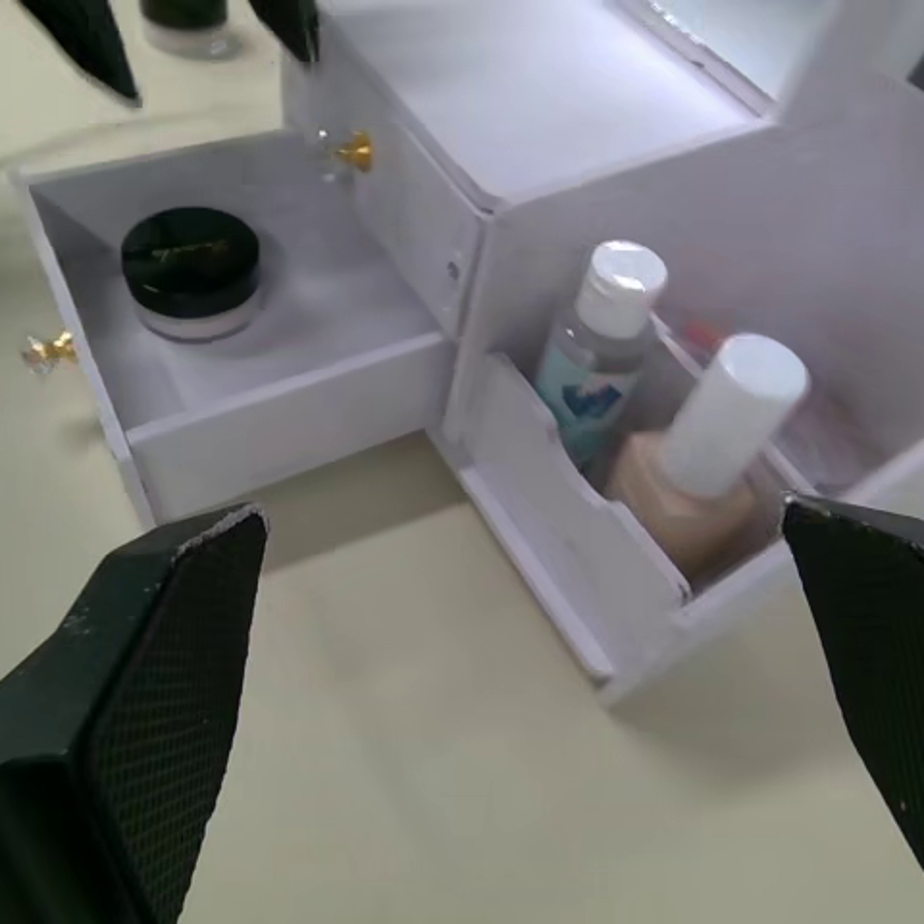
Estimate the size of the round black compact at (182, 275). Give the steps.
Physical size ≈ 5.0 cm
Endpoints: (124, 275), (258, 275)
Size in pixels = 258 − 124 = 134 px
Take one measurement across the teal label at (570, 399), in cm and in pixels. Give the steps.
Physical size ≈ 2.9 cm
Endpoints: (536, 382), (615, 422)
Size in pixels = √((615 − 536)² + (422 − 382)²) = 89 px
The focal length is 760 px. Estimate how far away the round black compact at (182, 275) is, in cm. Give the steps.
Depth = focal length × physical size / size in pixels = 760 × 5.0 / 134 = 28.4 cm
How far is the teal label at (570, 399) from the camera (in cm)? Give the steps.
Depth = focal length × physical size / size in pixels = 760 × 2.9 / 89 = 24.8 cm
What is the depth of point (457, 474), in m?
0.295
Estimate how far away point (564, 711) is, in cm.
25.3
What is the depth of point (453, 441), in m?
0.296
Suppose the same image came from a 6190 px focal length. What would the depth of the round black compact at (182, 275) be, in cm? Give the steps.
Depth = focal length × physical size / size in pixels = 6190 × 5.0 / 134 = 231.0 cm
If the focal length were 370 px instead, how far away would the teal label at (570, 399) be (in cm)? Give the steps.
Depth = focal length × physical size / size in pixels = 370 × 2.9 / 89 = 12.1 cm
